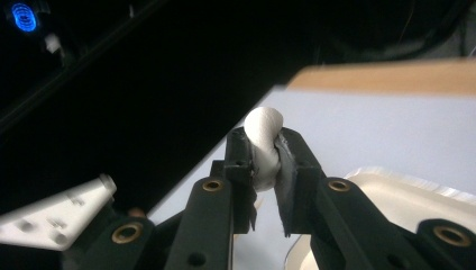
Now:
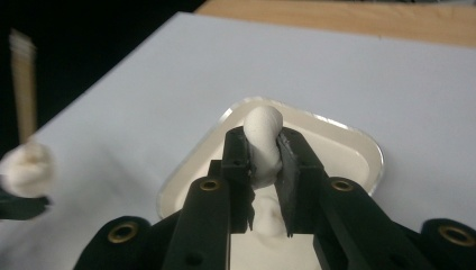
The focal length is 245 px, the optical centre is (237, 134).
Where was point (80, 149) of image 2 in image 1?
hidden
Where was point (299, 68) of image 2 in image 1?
[405, 136]
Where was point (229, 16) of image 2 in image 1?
[319, 88]
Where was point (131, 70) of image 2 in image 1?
hidden
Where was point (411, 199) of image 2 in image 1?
out of view
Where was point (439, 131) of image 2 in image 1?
out of view
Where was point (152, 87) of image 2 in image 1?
hidden
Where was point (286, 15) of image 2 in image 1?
[379, 81]
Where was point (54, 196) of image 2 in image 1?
hidden
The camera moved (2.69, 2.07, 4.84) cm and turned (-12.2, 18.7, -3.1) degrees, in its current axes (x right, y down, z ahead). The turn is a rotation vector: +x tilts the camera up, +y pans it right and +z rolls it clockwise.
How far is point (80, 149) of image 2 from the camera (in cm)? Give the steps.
Same point in image 1: hidden, so can't triangulate
Depth by eye ≈ 34.3 cm
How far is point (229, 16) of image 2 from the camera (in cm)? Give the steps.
Same point in image 1: (319, 88)
Lens distortion: small
Corrected for the turn = (319, 88) rotated by (12.2, -18.7, 3.1) degrees = (242, 37)
Parallax in y = 37 − 16 = 21 px
Pixels from centre = 37 − 134 = -97 px
Depth = (focal length × move down − pixels from centre × move ahead) / parallax = (245 × 2.07 − (-97) × 4.84) / 21 = (507.15 − (-469.48)) / 21 = 976.63 / 21 = 46.5 cm
